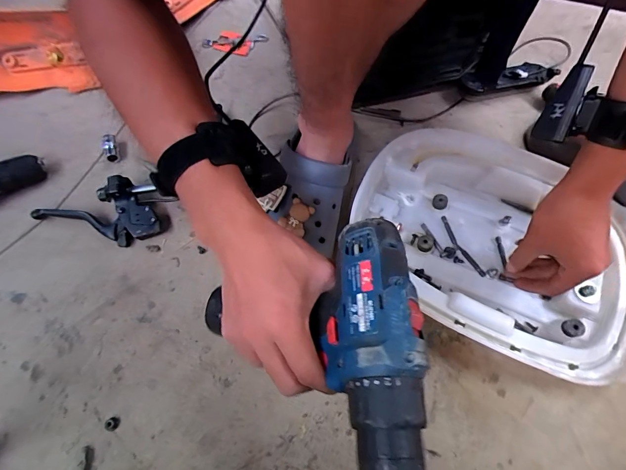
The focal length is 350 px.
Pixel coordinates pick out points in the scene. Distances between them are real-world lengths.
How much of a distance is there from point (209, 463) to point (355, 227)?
28.9cm

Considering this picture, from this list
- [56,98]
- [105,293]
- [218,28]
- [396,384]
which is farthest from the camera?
[218,28]

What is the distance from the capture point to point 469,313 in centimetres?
39.7

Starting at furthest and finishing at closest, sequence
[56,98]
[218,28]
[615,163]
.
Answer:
[218,28], [56,98], [615,163]

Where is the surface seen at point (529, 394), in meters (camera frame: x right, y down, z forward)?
(0.238, 0.175, 0.388)

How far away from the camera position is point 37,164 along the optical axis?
1.594 ft

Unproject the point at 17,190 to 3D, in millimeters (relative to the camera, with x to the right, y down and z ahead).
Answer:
(-401, -60, 478)

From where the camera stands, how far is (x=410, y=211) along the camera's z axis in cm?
47.7

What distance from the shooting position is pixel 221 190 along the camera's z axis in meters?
0.260

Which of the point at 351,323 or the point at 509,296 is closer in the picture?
the point at 351,323

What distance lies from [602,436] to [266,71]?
68.0cm

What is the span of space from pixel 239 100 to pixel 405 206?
316mm

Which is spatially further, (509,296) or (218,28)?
(218,28)

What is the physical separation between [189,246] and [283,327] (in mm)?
277

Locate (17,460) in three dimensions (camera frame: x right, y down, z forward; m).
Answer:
(-0.291, 0.222, 0.347)

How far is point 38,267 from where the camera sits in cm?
43.6

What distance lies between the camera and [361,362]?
0.690ft

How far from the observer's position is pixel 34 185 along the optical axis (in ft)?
1.608

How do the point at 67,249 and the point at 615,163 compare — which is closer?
the point at 615,163

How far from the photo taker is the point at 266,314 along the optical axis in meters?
0.229

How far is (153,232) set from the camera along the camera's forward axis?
454 millimetres

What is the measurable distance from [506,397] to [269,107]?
0.509 m

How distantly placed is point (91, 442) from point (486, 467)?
40.4 cm
